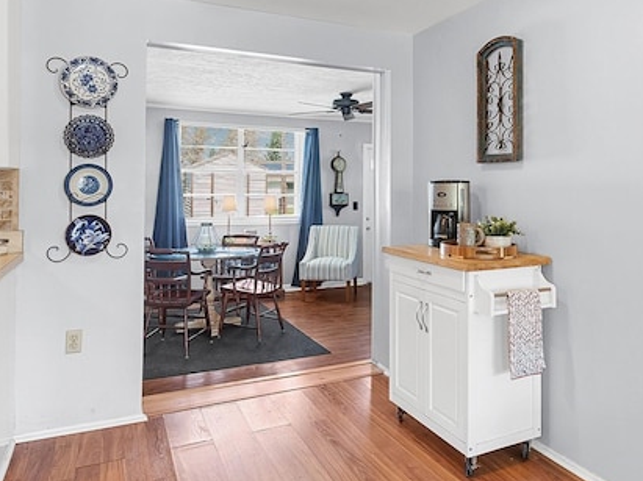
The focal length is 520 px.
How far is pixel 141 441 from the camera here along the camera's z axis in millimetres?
2767

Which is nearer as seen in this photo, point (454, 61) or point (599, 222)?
point (599, 222)

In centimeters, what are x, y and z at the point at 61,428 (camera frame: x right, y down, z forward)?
(-133, 96, 284)

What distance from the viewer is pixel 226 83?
4888mm

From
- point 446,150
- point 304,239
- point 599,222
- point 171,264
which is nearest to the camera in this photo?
point 599,222

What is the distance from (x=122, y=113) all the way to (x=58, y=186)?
0.50 meters

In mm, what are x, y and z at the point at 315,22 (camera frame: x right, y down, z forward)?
(-38, -1396, 3203)

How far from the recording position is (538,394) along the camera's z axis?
2.49 meters

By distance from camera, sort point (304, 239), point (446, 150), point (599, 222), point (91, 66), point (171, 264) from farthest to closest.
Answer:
point (304, 239) → point (171, 264) → point (446, 150) → point (91, 66) → point (599, 222)

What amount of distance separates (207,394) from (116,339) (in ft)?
2.38

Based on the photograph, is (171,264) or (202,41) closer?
(202,41)

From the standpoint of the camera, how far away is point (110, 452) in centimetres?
266

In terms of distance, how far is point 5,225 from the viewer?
2.62m

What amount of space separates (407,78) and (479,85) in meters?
0.80

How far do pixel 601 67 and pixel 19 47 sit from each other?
108 inches

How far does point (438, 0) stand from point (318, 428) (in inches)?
96.4

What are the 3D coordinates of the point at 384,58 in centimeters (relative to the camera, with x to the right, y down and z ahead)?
(43, -125, 344)

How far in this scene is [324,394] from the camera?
332 cm

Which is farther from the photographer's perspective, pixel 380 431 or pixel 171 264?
pixel 171 264

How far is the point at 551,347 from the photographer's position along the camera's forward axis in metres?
2.51

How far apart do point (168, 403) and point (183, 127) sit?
158 inches

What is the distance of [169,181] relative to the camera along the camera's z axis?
6171mm

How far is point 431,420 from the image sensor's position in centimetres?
262
